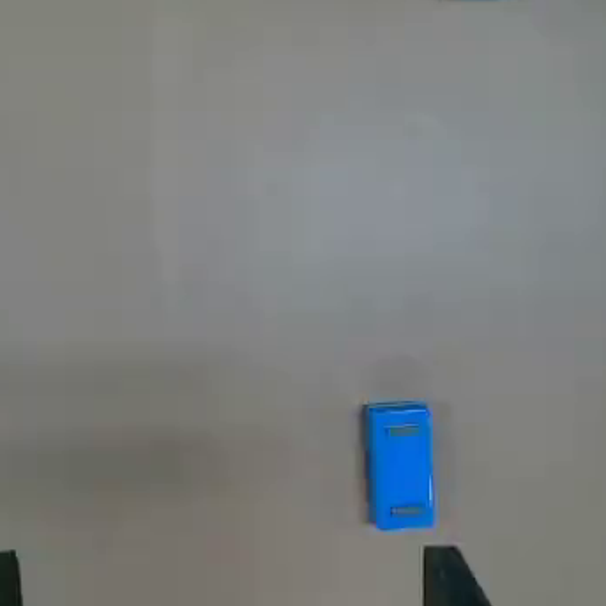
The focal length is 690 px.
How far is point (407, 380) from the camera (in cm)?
62.6
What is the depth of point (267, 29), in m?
0.607
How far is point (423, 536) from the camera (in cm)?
63.6
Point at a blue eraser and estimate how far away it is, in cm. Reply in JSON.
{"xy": [398, 428], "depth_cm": 59.7}
